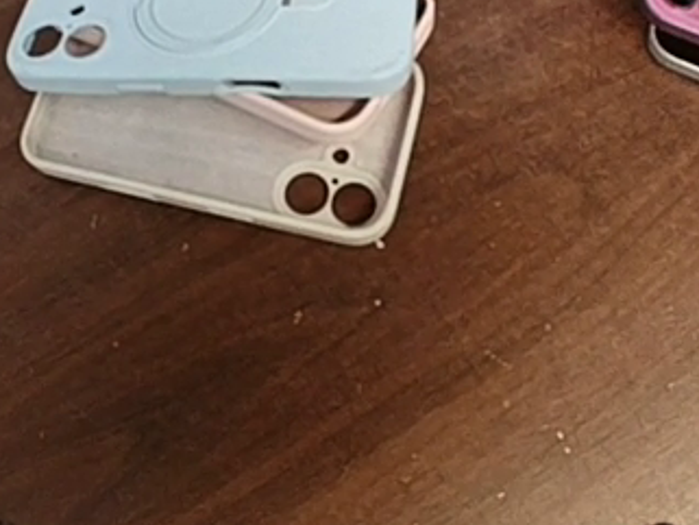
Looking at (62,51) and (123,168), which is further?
(123,168)

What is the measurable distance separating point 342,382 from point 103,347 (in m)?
0.090

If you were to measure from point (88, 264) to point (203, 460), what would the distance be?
3.41 inches

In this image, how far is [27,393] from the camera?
0.261 metres

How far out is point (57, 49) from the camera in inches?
9.62

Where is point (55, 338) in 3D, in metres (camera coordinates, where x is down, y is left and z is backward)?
(0.031, 0.112, -0.264)

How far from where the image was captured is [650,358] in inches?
9.69

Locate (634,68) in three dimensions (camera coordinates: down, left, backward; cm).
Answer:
(-7.5, -11.4, -26.9)

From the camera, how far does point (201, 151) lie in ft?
0.885

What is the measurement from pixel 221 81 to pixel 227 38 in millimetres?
17

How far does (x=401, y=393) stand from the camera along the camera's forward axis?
0.251 meters

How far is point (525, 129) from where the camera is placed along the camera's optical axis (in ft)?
0.877

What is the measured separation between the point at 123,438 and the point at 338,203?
0.117 meters

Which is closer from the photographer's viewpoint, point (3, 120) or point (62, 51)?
point (62, 51)

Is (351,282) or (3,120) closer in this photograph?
(351,282)

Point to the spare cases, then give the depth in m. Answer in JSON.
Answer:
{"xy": [223, 66], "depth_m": 0.236}

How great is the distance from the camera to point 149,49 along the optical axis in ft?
0.791

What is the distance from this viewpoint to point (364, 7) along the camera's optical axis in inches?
9.49
